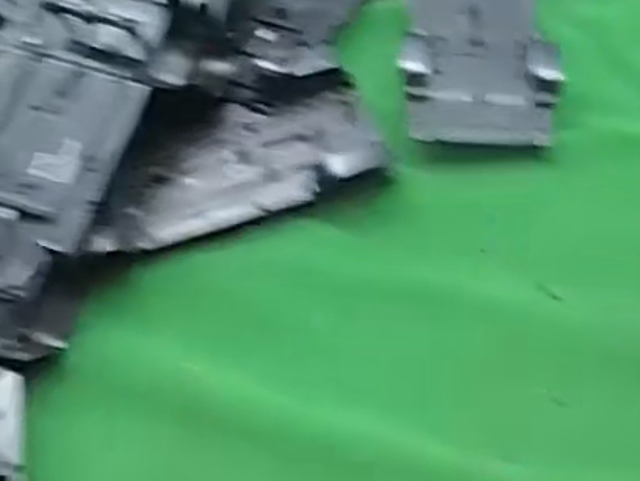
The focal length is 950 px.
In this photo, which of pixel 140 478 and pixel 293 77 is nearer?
pixel 140 478

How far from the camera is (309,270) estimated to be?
43.7cm

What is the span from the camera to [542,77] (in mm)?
466

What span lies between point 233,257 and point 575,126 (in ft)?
0.611

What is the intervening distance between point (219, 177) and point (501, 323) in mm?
150

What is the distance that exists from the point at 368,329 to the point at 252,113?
133 millimetres

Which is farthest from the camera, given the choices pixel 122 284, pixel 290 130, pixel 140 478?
pixel 290 130

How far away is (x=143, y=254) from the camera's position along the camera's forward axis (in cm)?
43.3

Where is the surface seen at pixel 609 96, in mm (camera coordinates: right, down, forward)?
(153, -76, 496)

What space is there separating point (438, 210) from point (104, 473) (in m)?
0.188

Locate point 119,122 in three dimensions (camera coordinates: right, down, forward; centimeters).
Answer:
(-8.8, -5.2, 42.1)

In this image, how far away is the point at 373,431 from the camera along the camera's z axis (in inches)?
15.76

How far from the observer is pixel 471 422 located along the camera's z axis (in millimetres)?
396

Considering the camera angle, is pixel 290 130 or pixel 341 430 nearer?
pixel 341 430

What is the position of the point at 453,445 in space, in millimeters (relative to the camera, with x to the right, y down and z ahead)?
(55, 84, 395)

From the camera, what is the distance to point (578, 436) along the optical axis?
1.251 feet

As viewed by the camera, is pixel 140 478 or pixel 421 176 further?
pixel 421 176

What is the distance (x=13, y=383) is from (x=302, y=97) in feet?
0.631

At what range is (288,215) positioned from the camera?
1.496 ft

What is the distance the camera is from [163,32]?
17.28 inches

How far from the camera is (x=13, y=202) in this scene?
41.9cm

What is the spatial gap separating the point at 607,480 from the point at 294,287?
15.5cm

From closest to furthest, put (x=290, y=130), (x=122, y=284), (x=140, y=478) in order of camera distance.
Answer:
(x=140, y=478), (x=122, y=284), (x=290, y=130)
